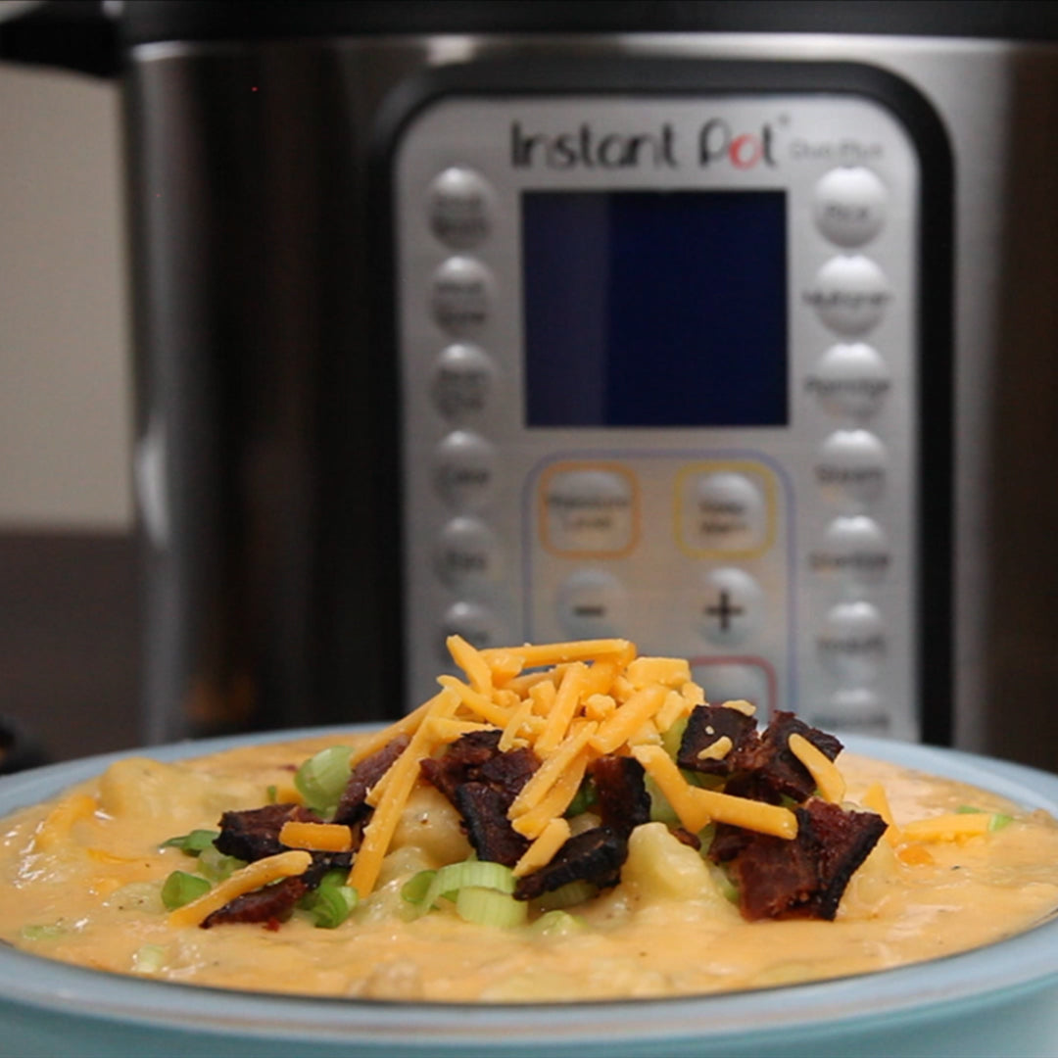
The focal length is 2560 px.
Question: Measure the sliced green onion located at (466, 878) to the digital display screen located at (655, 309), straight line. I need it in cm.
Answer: 16.8 cm.

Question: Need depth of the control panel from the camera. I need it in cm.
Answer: 51.9 cm.

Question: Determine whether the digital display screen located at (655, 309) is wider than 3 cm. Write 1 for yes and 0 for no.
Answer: 1

